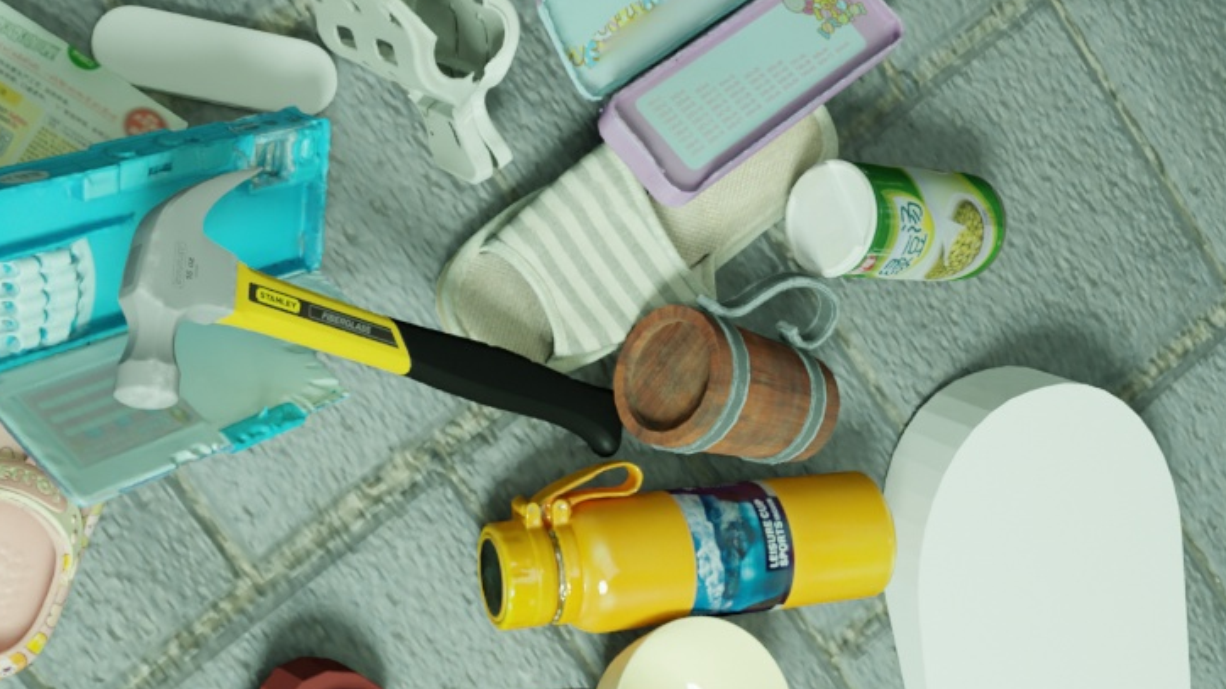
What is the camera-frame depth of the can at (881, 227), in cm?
91.3
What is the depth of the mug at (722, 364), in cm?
88.1
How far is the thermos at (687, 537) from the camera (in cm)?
89.4
